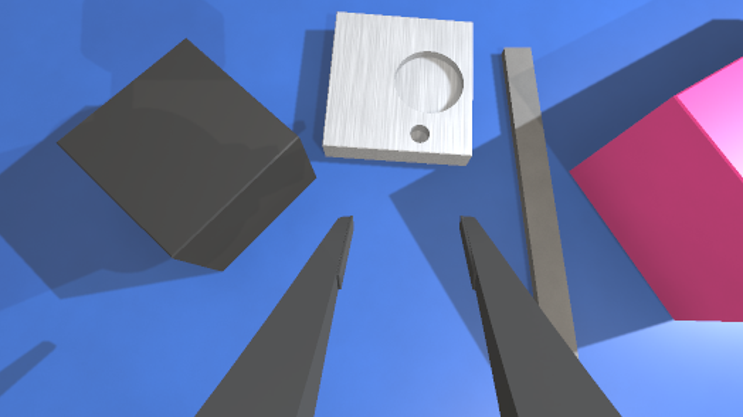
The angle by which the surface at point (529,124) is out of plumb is 90 degrees.
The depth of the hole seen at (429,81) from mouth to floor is 6 mm.
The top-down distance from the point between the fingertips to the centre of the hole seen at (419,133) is 83 mm.
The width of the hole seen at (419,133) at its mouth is 12 mm.
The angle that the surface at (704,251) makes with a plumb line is 0 degrees.
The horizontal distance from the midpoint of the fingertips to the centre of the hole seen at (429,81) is 119 mm.
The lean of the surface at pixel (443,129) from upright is 90 degrees.
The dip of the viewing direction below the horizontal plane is 76 degrees.
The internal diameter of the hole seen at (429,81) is 44 mm.
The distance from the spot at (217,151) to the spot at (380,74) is 114 mm.
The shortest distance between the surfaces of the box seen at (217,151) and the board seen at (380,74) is 14 mm.
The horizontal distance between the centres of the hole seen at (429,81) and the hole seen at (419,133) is 36 mm.
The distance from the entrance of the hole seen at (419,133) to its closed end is 9 mm.
